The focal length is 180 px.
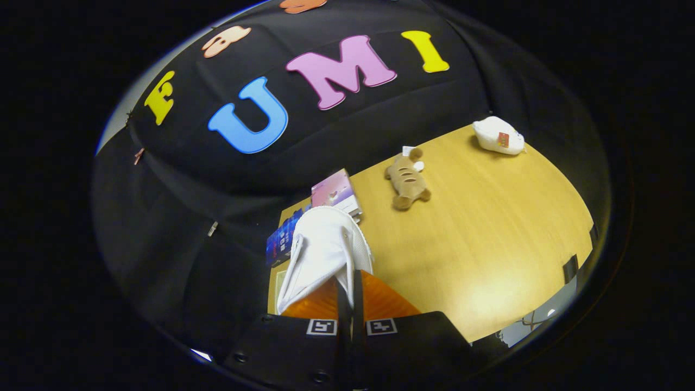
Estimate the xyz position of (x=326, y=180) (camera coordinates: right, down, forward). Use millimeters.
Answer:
(-102, -101, 688)

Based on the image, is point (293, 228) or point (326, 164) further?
point (326, 164)

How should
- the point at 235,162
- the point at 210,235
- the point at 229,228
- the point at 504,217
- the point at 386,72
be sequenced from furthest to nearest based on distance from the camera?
1. the point at 229,228
2. the point at 210,235
3. the point at 235,162
4. the point at 386,72
5. the point at 504,217

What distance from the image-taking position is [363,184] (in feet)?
2.413

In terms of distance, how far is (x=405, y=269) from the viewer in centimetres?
40.7

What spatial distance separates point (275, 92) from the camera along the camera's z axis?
1.639 ft

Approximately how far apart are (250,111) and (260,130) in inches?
4.32

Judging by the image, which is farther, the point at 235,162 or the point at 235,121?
the point at 235,162

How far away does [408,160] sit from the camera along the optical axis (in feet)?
1.921

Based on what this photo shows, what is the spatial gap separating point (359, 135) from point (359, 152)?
9.2 cm

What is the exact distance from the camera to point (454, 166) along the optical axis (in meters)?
0.540

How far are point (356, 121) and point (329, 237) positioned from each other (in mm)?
652

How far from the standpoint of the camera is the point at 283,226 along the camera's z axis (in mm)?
688

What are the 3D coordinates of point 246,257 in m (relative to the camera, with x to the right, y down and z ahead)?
(-0.649, 0.386, 0.914)

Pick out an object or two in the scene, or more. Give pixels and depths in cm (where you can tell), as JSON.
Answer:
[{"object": "white plush toy", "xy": [498, 137]}, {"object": "dark blue printed packet", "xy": [281, 241], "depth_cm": 64.2}, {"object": "yellow wooden table", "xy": [488, 233], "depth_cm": 34.2}, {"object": "brown plush toy", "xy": [407, 179], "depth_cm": 52.4}, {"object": "white mesh-sided shoe", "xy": [324, 250]}]

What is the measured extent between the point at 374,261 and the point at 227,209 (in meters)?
0.888

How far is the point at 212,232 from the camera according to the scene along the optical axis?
78.7cm

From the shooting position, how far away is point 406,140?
0.757 meters
